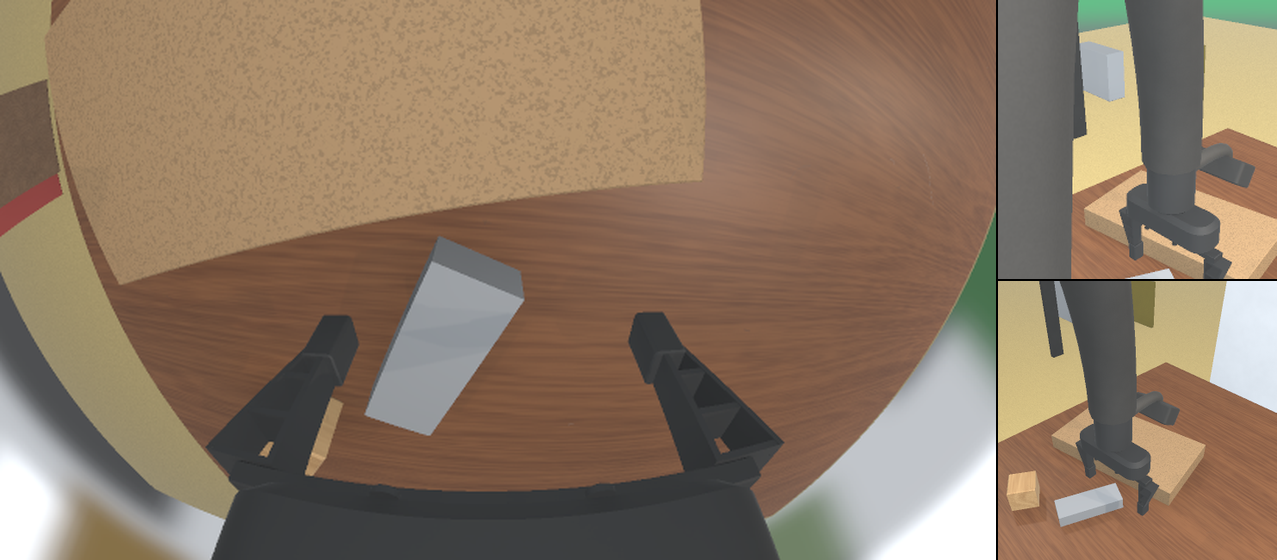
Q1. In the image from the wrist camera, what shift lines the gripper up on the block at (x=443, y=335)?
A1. 0.016 meters to the left and 0.010 meters down

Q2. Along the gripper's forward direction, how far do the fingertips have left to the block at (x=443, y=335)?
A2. 0.010 meters

